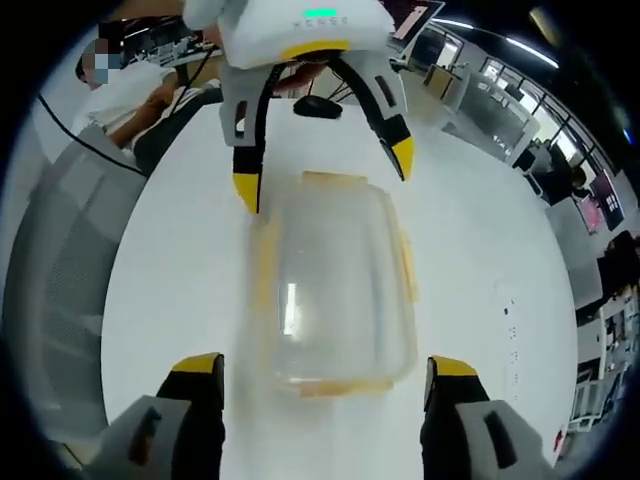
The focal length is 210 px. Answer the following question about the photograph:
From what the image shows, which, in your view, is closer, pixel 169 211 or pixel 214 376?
pixel 214 376

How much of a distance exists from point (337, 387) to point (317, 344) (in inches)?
1.92

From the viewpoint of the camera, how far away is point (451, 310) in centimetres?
22.8

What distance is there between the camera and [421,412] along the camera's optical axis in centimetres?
17.0

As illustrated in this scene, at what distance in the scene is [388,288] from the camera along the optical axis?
0.23 m

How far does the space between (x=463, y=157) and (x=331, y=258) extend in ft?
1.58

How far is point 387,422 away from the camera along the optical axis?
16.3 cm

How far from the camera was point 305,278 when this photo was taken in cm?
22.1

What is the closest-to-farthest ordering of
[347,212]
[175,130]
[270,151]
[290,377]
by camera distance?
[290,377]
[347,212]
[270,151]
[175,130]

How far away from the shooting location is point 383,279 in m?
0.23

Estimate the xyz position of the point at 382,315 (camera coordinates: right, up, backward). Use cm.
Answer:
(6.6, -6.5, -21.5)

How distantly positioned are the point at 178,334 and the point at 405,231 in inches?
11.97

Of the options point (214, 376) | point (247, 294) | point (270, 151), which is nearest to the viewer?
point (214, 376)

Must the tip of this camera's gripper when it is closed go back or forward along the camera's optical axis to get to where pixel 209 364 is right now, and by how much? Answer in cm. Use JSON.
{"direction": "back", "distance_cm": 4.4}

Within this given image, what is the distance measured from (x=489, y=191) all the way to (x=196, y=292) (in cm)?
60.7

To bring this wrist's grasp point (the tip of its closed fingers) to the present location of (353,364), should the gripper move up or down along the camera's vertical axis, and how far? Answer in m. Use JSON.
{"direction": "down", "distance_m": 0.054}

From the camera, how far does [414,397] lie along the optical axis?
17.8 cm

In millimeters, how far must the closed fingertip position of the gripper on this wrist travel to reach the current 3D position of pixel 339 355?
78

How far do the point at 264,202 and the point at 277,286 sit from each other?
11.2cm

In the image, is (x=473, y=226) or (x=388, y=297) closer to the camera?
(x=388, y=297)

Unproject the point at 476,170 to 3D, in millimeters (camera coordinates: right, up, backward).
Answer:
(402, 221, -403)

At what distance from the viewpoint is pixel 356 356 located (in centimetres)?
19.3

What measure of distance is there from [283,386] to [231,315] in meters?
0.09

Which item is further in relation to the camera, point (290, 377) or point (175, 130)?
point (175, 130)

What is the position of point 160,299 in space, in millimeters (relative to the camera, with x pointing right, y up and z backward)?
(-182, -50, -183)

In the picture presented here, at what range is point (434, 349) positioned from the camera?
204 millimetres

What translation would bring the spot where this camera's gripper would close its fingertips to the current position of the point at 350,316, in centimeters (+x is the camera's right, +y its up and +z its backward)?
(1.9, -0.8, -8.3)
